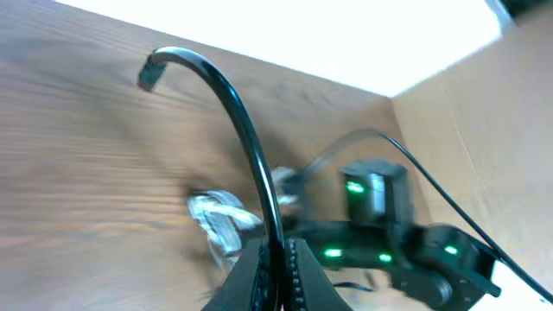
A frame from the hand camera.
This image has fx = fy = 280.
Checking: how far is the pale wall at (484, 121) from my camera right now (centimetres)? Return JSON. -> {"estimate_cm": 79.8}
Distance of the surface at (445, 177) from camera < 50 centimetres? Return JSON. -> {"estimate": false}
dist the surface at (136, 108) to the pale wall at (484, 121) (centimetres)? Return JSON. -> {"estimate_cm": 89.0}
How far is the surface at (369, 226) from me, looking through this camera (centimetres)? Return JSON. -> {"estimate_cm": 31.0}
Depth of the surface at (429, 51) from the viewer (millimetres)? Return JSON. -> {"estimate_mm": 784}
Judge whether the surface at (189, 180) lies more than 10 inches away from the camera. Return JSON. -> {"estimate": true}
